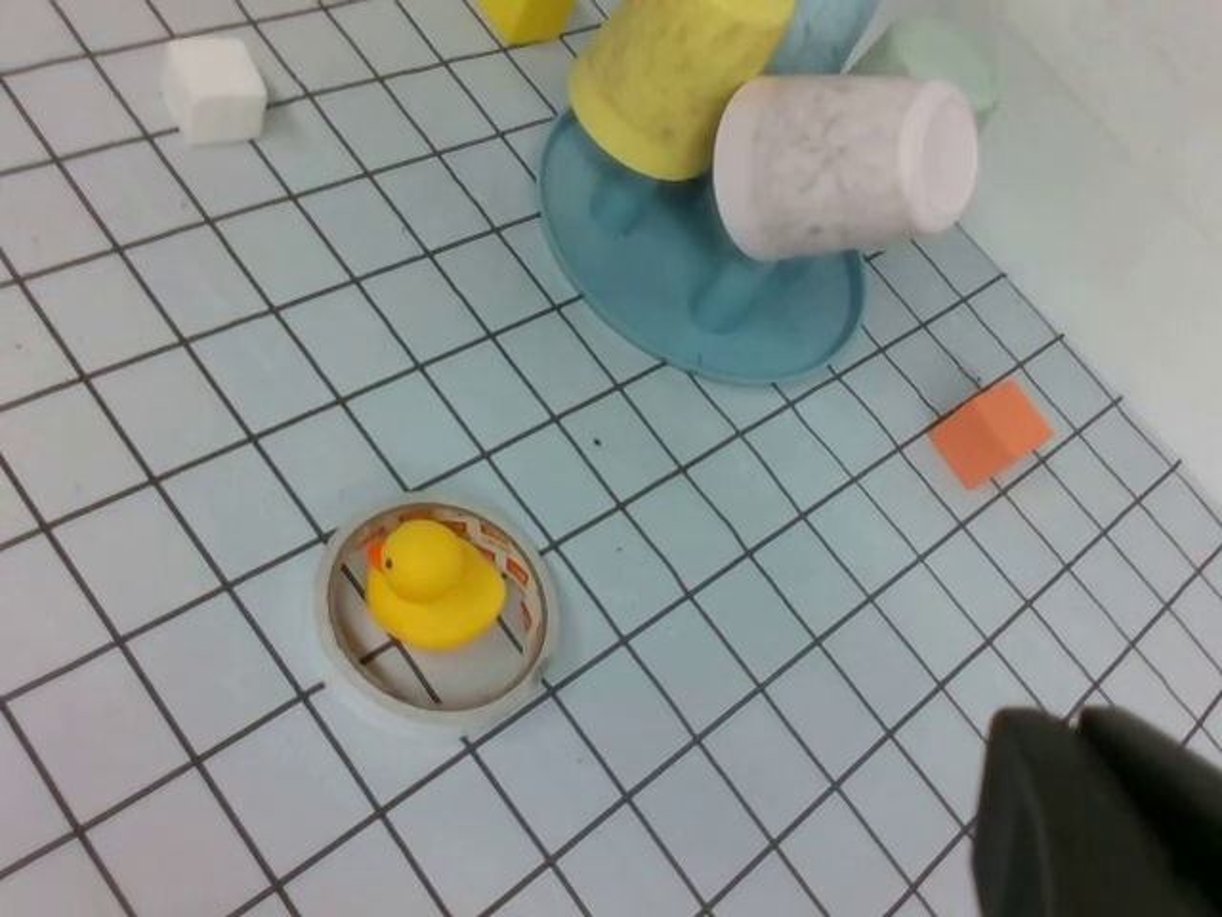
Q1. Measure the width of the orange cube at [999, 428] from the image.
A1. About 5.1 cm across.

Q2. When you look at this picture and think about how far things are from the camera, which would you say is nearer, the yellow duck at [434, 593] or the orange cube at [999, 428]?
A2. The yellow duck is nearer the lens.

